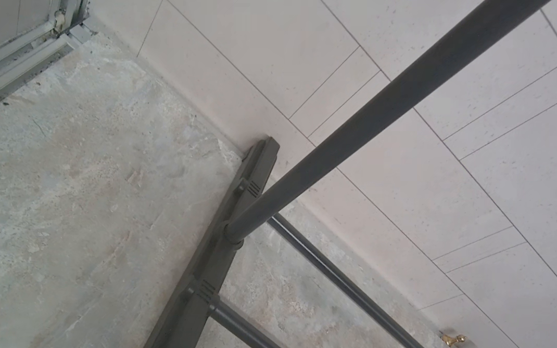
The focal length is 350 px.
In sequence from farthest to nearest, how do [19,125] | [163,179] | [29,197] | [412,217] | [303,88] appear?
[412,217] > [303,88] > [163,179] > [19,125] > [29,197]

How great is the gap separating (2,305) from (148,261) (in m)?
0.124

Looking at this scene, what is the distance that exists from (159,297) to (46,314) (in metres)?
0.098

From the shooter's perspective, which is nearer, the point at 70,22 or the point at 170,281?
the point at 170,281

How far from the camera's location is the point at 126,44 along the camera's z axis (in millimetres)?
462

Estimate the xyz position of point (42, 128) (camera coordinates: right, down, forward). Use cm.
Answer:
(-22.7, -4.0, 32.3)

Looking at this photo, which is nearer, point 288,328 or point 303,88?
point 288,328

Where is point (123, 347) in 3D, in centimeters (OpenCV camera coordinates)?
(-13.3, 13.8, 26.7)

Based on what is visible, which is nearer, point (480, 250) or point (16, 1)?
point (16, 1)

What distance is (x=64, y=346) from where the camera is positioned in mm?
239

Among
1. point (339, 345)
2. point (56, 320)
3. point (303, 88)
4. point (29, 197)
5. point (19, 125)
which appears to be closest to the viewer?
point (56, 320)

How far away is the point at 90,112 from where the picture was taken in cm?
36.9

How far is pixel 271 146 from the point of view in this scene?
0.504 meters

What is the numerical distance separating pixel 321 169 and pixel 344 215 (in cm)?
30.4

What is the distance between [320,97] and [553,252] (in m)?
0.396

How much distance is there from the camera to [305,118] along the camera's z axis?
1.670 ft

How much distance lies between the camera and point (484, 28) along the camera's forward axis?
22.2cm

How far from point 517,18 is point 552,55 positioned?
0.255 metres

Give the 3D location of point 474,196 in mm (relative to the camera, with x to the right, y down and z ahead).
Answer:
(266, 35, 521)

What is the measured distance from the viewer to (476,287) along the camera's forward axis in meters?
0.605

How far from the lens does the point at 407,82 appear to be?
247 mm

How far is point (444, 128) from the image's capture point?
0.482 metres

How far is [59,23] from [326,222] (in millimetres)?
432
